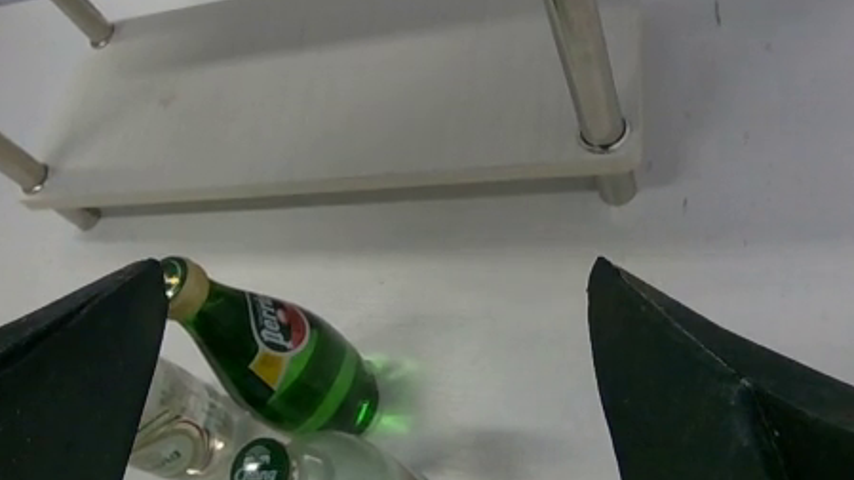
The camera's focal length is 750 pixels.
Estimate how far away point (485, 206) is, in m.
0.521
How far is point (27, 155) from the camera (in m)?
0.598
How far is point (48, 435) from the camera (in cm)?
10.1
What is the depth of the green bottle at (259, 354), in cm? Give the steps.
Actual span ≈ 5.5 cm
Endpoints: (237, 401), (285, 304)
Span in the image = sqrt((285 - 237)^2 + (401 - 304)^2) = 108 px
Depth = focal length * actual span / span in the image = 750 * 5.5 / 108 = 38.2 cm
